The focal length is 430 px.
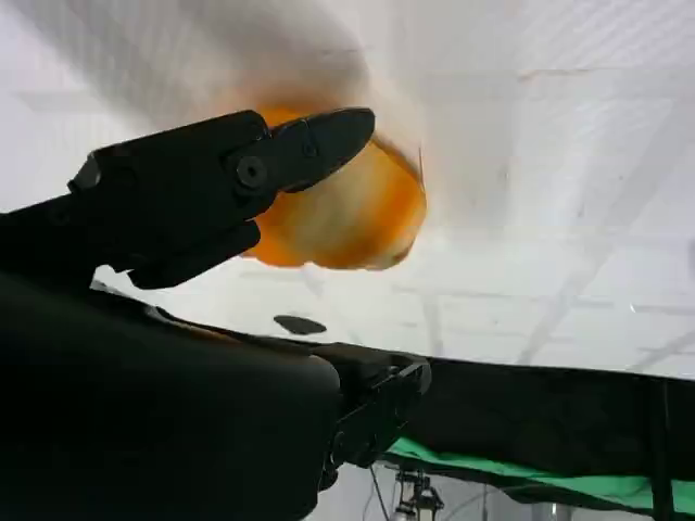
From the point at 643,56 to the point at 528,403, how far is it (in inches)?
23.99

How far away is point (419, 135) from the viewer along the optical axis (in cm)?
15.8

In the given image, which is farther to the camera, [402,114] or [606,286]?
[606,286]

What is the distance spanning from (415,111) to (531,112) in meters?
0.04

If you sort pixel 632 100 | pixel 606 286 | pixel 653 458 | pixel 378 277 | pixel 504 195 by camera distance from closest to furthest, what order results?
pixel 632 100, pixel 504 195, pixel 606 286, pixel 378 277, pixel 653 458

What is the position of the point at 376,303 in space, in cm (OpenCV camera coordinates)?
(2.2, 3.0, 33.3)

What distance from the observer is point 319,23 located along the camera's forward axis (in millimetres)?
123

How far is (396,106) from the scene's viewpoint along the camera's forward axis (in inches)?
5.81

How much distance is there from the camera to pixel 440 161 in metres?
0.17

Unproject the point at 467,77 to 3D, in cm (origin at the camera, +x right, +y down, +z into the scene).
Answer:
(3.7, -5.8, 13.0)

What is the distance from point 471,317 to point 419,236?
125 millimetres

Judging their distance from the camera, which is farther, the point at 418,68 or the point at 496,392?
the point at 496,392

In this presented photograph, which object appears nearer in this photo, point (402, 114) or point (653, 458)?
point (402, 114)

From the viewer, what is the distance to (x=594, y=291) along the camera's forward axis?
243mm

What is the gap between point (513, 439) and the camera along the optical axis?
640 mm

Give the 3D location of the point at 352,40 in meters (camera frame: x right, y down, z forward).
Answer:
(0.001, -0.067, 0.126)

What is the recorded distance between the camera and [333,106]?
154mm

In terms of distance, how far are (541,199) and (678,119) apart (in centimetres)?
5.5

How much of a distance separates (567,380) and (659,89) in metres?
0.59

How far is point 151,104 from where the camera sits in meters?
0.17

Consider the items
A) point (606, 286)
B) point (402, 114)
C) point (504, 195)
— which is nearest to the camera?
point (402, 114)

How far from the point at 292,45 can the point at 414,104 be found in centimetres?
4.4

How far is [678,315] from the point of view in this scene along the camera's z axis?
0.824 ft
